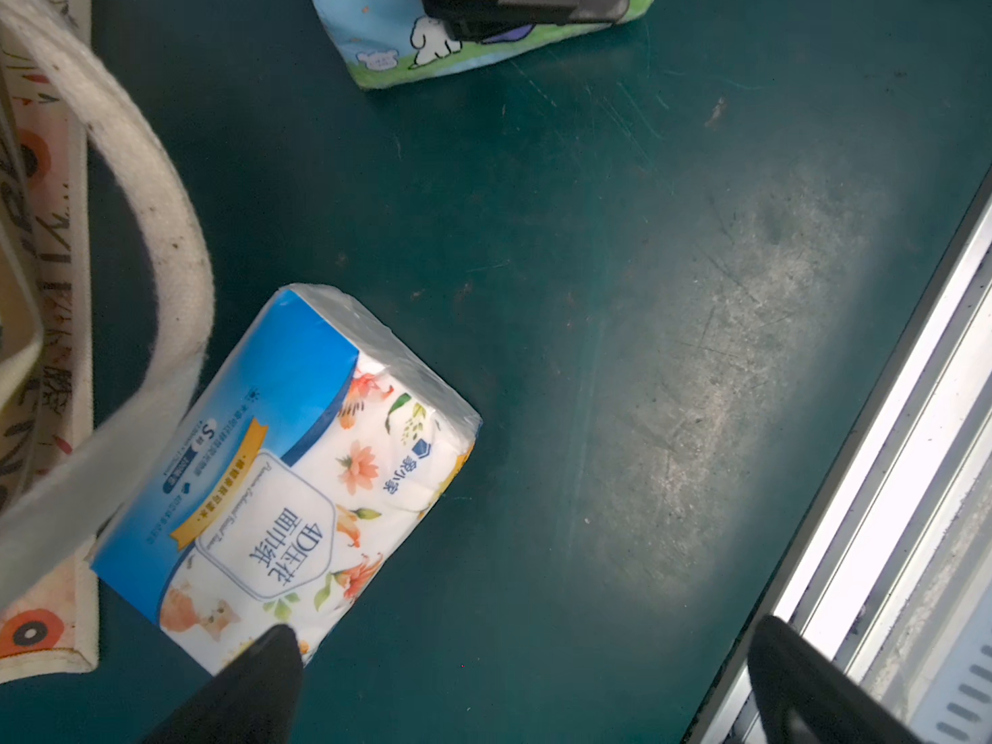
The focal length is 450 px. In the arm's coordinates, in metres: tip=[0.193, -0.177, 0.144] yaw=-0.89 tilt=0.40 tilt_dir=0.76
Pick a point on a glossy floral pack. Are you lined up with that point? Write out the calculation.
Glossy floral pack: pixel (324, 438)
Spot straight below the gripper: (532, 447)
Offset right in the picture ≈ -0.069 m
Offset up in the picture ≈ 0.021 m
Picture right, in the arm's axes = (cos(yaw), sin(yaw)) = (cos(-0.89), sin(-0.89)) = (0.629, -0.777)
Picture up, in the arm's axes = (-sin(yaw), cos(yaw)) = (0.777, 0.629)
Move = offset right × picture right + offset up × picture up = -0.069 × (0.629, -0.777) + 0.021 × (0.777, 0.629) = (-0.027, 0.067) m
Goal = tip + move = (0.193, -0.177) + (-0.027, 0.067) = (0.166, -0.110) m
Distance to move = √((-0.027)² + 0.067²) = 0.072 m
Lined up (within 0.02 m)? 0.072 ≥ 0.02, so no
